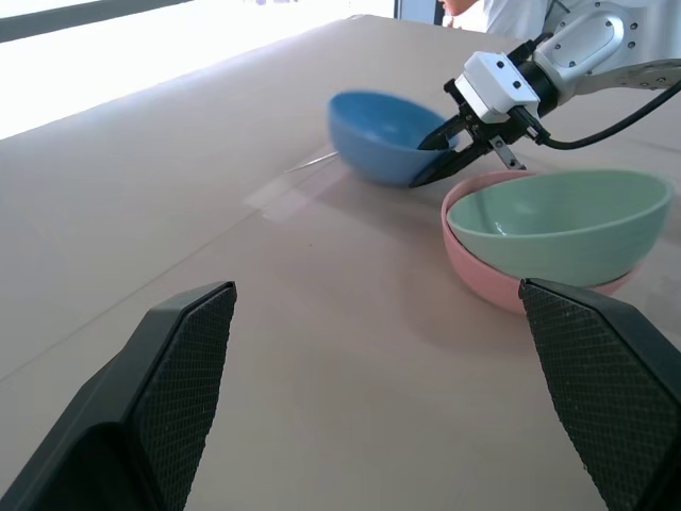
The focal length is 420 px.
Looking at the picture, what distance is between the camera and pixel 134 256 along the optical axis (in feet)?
1.184

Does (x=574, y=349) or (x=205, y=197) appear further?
(x=205, y=197)

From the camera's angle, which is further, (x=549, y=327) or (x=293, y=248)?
(x=293, y=248)

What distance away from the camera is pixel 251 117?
1.824 ft

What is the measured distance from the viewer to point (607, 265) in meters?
0.242

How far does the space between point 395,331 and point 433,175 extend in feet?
0.533

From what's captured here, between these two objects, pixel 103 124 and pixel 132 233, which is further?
pixel 103 124

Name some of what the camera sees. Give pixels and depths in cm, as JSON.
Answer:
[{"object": "small round salmon-pink plastic bowl", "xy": [500, 285], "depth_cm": 26.7}]

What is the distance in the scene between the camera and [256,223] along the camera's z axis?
1.267 feet

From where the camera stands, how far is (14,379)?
0.902 feet

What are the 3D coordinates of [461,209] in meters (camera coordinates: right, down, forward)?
(0.092, -0.037, 0.319)

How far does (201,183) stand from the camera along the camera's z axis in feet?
1.448

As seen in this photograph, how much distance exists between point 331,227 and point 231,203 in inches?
4.24

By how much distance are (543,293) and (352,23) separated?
0.945m

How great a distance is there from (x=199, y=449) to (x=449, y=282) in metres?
0.263

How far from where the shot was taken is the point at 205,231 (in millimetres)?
381

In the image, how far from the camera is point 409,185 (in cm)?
39.6

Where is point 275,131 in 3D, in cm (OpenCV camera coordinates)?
(-8.1, -15.7, 52.1)
